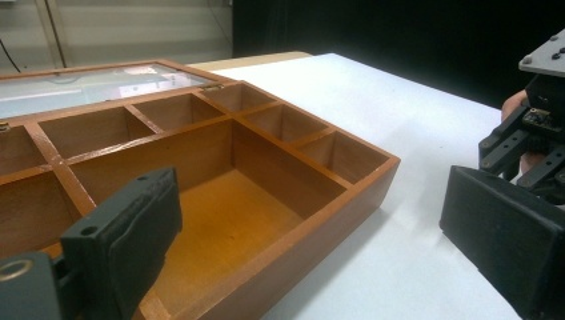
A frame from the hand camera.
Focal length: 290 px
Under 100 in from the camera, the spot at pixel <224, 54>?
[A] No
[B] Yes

B

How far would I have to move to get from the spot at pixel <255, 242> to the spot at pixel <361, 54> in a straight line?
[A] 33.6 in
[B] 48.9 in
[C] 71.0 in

A

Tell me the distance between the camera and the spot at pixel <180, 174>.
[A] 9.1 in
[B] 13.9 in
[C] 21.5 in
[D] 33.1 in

A

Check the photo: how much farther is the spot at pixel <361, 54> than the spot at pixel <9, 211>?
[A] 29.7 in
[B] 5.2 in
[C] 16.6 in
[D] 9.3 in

A

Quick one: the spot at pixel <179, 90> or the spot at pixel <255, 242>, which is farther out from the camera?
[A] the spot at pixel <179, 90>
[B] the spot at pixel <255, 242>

A

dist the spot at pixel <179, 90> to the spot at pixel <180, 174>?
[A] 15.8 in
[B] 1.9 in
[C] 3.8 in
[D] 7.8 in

C

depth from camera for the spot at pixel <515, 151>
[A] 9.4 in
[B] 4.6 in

A

